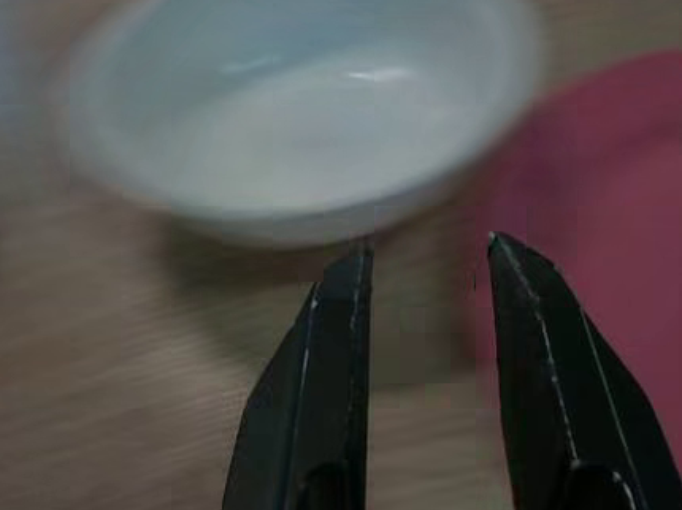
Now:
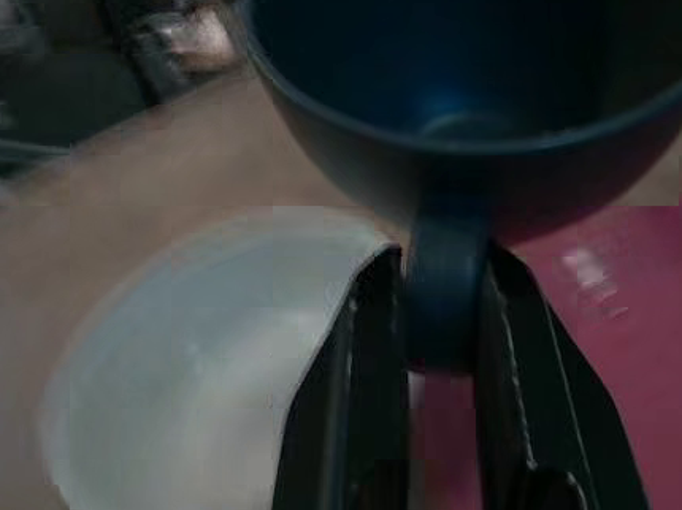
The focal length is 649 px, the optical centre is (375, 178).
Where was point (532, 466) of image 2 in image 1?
on the gripper
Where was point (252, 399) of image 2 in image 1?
[316, 117]
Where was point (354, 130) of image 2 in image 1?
moved
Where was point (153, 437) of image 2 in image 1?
[205, 115]
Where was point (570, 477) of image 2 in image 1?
on the gripper
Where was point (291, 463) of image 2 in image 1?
on the gripper
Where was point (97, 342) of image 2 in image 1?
out of view
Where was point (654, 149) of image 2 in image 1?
on the gripper
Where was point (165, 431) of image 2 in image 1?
[219, 115]
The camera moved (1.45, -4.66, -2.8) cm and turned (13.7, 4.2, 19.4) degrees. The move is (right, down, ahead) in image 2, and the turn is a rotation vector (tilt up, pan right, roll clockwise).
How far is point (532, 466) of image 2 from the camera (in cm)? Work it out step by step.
Match in image 1: it moves with the camera, so can't triangulate
Depth ≈ 6.4 cm
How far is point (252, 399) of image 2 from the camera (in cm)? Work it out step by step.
Match in image 1: (316, 117)
Lens distortion: small
Without the rotation = (316, 117) rotated by (-13.7, -4.2, -19.4) degrees = (277, 302)
Disparity in y = 302 − 399 = -97 px
Pixels from centre = 302 − 178 = 124 px
Depth = (focal length × move down − pixels from centre × move ahead) ÷ disparity = (649 × (-4.66) − 124 × (-2.8)) ÷ (-97) = (-3024.34 − (-347.2)) ÷ (-97) = -2677.14 ÷ (-97) = 27.6 cm
